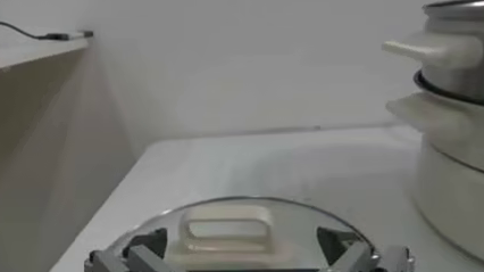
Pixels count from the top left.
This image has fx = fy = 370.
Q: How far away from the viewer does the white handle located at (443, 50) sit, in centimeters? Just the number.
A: 28.8
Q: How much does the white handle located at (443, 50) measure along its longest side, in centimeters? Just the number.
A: 8.4
